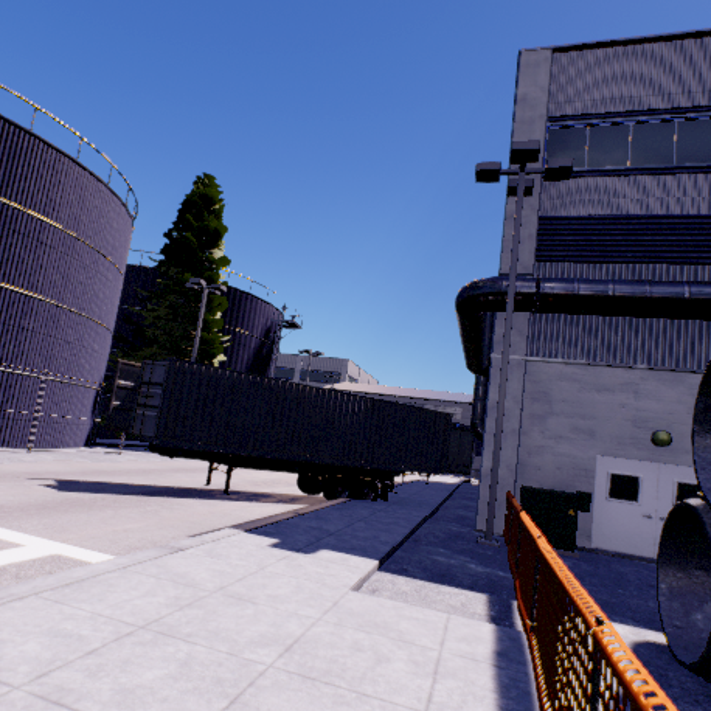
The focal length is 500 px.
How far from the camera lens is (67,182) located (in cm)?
2047

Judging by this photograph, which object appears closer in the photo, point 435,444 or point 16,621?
point 16,621

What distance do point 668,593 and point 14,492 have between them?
1241cm

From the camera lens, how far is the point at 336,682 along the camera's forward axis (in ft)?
12.4

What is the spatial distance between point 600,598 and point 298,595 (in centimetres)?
561

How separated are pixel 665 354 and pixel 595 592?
7927mm

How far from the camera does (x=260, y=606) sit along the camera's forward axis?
5180mm

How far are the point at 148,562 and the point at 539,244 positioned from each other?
545 inches

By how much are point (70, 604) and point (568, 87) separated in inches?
728

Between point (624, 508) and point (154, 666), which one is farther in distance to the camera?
point (624, 508)

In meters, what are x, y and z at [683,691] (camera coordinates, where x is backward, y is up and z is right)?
(-5.06, -3.39, 3.28)

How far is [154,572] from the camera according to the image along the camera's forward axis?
5.77 m

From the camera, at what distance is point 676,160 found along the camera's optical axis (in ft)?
50.0

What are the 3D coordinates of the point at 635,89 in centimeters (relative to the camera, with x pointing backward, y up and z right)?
(-1583, 793, 833)

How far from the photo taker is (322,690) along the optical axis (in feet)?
11.9

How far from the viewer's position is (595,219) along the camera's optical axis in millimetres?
15311

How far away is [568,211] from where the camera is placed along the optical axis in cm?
1554

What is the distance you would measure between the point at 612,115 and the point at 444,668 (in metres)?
16.7

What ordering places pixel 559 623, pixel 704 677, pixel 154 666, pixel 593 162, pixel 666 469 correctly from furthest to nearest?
pixel 593 162
pixel 666 469
pixel 704 677
pixel 559 623
pixel 154 666

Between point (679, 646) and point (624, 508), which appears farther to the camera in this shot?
point (624, 508)

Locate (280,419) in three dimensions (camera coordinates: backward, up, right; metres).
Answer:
(-15.31, -2.05, -2.39)

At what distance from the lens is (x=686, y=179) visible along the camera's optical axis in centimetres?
1494

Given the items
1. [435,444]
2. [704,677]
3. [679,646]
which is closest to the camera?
[704,677]
